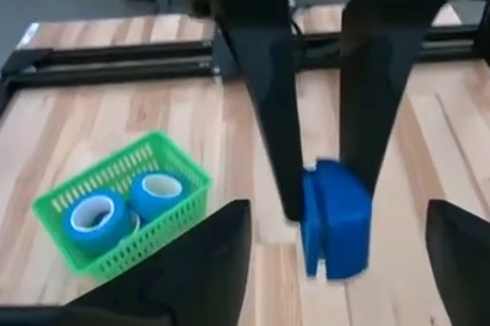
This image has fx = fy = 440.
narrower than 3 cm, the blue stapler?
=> Yep.
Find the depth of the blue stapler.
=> 10.1 cm.
